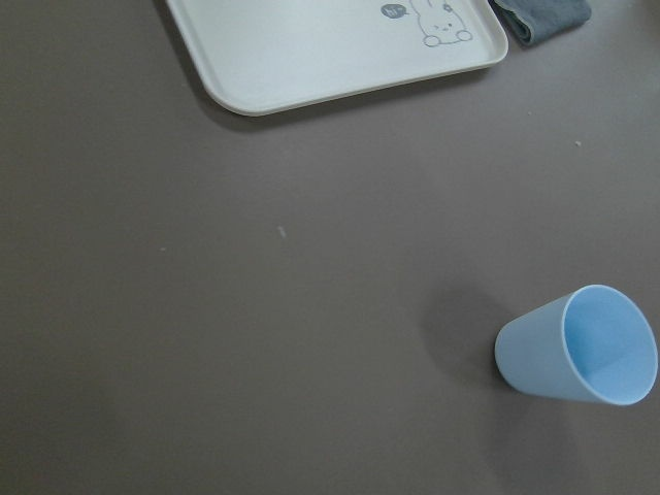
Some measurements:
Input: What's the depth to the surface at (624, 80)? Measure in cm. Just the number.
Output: 53.0
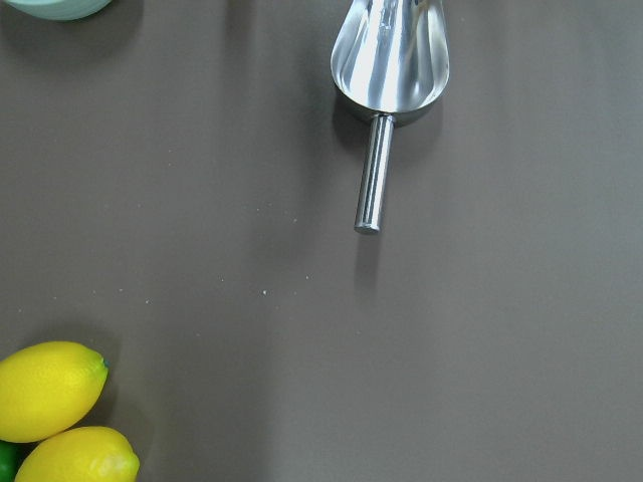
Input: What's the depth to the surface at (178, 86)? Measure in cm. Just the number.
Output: 41.6
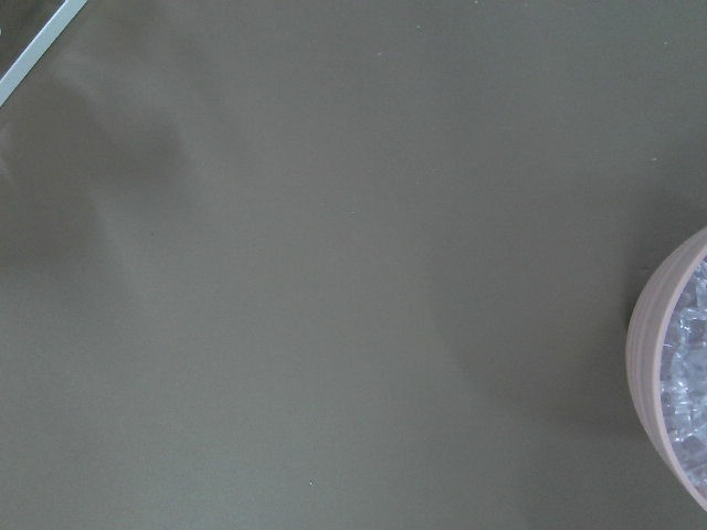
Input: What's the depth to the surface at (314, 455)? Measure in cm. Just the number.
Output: 36.0
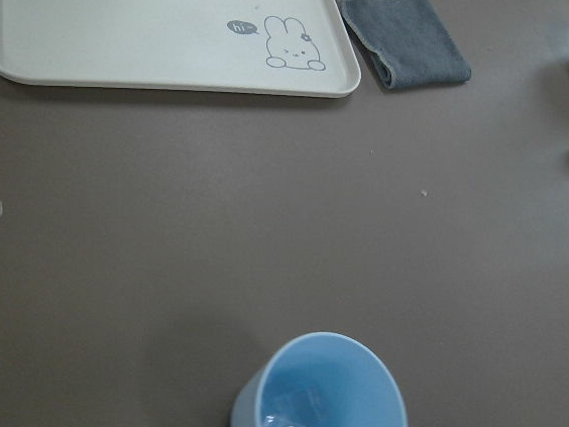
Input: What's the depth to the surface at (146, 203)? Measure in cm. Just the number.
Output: 31.7
